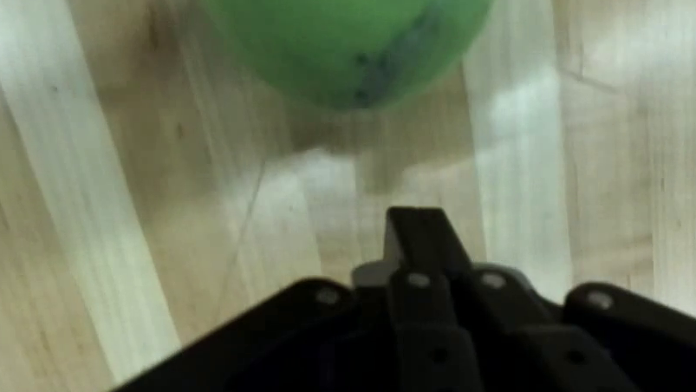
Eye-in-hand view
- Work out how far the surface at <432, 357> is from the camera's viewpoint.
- around 9.6 cm
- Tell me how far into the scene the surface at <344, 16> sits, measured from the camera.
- around 11.7 cm
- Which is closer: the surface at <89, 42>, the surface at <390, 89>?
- the surface at <390, 89>
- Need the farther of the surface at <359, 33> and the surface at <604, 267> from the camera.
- the surface at <604, 267>
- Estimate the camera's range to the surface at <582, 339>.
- around 10.3 cm
